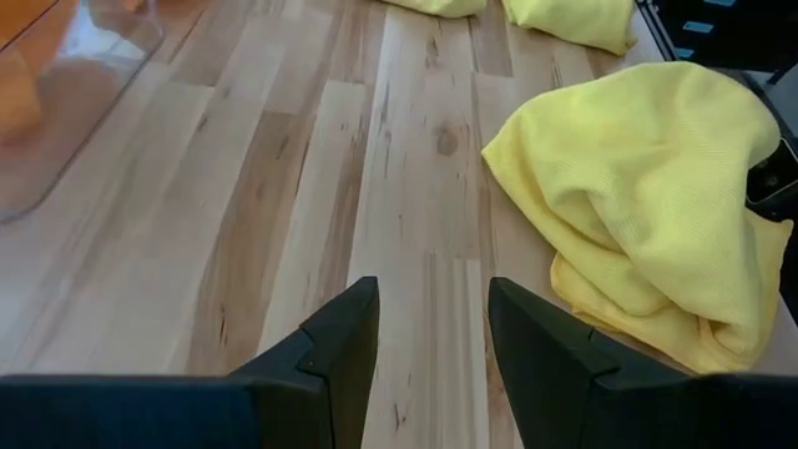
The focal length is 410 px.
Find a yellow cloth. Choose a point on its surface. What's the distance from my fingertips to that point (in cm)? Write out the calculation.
Where the fingertips would meet: at (439, 299), depth ≈ 11.0 cm
Yellow cloth: at (621, 155), depth ≈ 25.5 cm
Ahead = object depth − fingertip depth = 25.5 − 11.0 = 14.5 cm
Right of the fingertips ≈ 12.9 cm
Down from the fingertips ≈ -6.5 cm
Distance = √(ahead² + right² + down²) = √(14.5² + 12.9² + (-6.5)²) = 20.5 cm
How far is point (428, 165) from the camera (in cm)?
32.0
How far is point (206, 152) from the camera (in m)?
0.298
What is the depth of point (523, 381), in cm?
8.4
